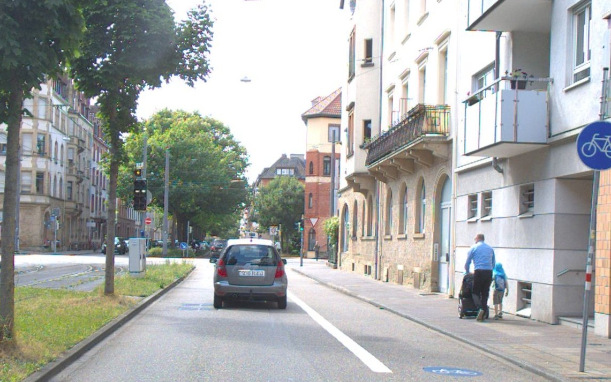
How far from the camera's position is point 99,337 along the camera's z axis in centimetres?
1259

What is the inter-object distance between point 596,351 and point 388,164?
71.1 ft

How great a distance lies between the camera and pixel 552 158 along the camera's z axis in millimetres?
17966

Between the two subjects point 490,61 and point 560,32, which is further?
point 490,61

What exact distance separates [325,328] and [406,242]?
17.1 metres

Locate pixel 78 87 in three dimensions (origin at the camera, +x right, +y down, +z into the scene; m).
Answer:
(-5.22, -2.26, 19.78)

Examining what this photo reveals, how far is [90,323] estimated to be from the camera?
14.2 meters

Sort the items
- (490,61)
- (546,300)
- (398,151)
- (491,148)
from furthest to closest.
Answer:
1. (398,151)
2. (490,61)
3. (491,148)
4. (546,300)

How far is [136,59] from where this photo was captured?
1999 centimetres

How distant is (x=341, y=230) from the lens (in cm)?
5196

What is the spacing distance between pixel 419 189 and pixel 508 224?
34.2ft

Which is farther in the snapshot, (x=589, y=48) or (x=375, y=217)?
(x=375, y=217)

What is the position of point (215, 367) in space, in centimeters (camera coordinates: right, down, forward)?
(-107, 199, 1011)

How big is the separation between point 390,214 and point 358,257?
25.0 feet

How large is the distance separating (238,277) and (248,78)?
24.6m

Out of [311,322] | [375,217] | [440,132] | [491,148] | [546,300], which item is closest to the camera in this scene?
[311,322]

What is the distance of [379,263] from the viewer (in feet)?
123

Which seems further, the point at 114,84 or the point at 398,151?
the point at 398,151

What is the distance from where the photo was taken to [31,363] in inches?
367

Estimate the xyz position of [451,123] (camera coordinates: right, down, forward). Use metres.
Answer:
(4.36, -1.92, 26.31)

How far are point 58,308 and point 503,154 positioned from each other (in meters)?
10.5

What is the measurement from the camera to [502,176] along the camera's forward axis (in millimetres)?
21179

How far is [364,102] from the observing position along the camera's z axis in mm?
39844
